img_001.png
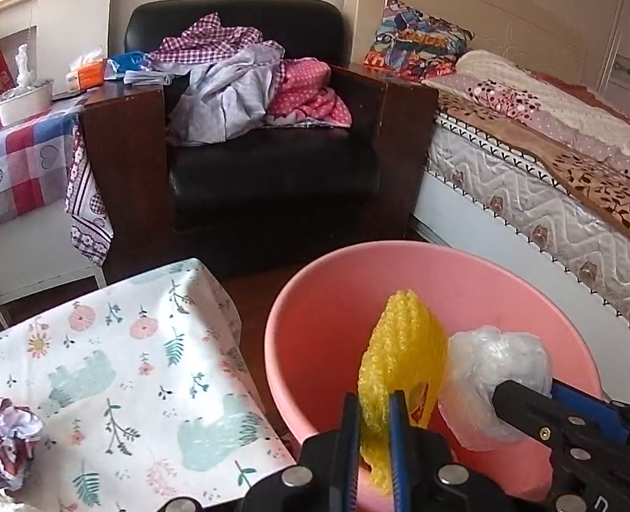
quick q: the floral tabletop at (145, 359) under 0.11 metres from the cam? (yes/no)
No.
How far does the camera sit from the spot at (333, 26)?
The spot at (333, 26) appears at a camera distance of 1.276 metres.
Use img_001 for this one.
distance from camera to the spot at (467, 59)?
Relative to the camera, the spot at (467, 59) sits at a depth of 1.267 metres.
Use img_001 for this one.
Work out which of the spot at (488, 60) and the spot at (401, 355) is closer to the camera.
Checking the spot at (488, 60) against the spot at (401, 355), the one with less depth is the spot at (401, 355).
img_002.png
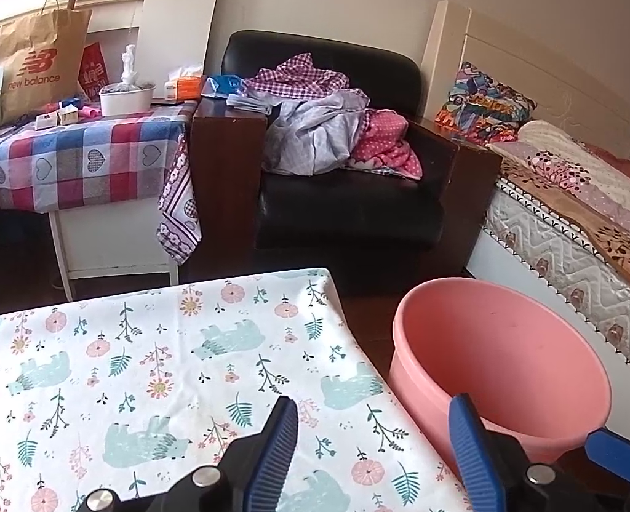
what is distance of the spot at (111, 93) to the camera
From the lens, the spot at (111, 93) is about 0.912 metres away.
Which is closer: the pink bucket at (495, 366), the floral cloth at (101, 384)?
Measured from the camera, the closer of the pink bucket at (495, 366) and the floral cloth at (101, 384) is the floral cloth.
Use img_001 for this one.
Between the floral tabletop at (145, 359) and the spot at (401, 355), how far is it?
From the spot at (401, 355) to the floral tabletop at (145, 359) it is 0.189 metres.
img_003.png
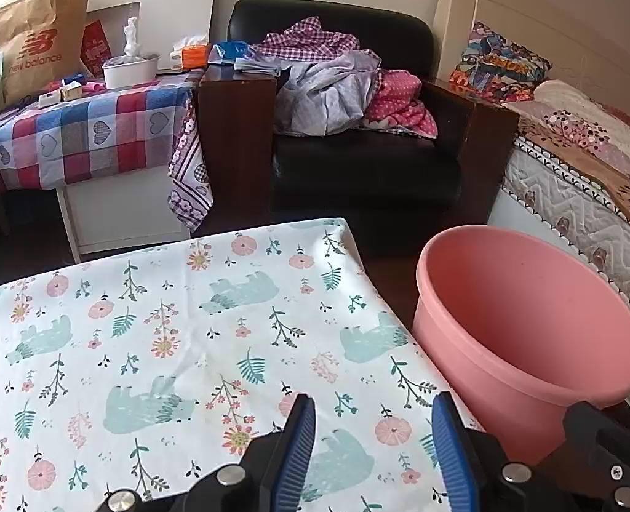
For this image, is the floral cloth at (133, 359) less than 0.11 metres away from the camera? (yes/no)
No.
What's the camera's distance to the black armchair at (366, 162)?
Seen from the camera, the black armchair at (366, 162) lies at a depth of 0.995 metres.
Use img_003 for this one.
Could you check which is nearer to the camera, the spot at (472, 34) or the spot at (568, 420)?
Comparing how far the spot at (472, 34) and the spot at (568, 420) are from the camera, the nearer is the spot at (568, 420).
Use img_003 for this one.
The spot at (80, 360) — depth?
The depth of the spot at (80, 360) is 0.236 metres.
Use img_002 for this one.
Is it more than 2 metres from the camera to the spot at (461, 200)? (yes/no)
No.
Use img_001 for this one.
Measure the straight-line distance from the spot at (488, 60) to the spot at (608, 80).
The spot at (488, 60) and the spot at (608, 80) sit about 1.995 metres from each other.
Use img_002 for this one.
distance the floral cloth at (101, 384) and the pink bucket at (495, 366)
A straight line from the floral cloth at (101, 384) to the pink bucket at (495, 366) would be 0.427 metres long.
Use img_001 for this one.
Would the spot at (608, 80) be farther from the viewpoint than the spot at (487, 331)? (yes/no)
Yes.
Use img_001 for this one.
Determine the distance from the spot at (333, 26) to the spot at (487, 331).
The 3D distance between the spot at (333, 26) and the spot at (487, 331) comes to 1.445 metres.
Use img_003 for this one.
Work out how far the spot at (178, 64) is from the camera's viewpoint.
The estimated depth of the spot at (178, 64) from the camera is 1.107 metres.
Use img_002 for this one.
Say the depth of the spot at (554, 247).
The camera is separated from the spot at (554, 247) by 0.910 metres.
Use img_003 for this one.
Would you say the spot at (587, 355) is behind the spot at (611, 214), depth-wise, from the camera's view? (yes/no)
No.
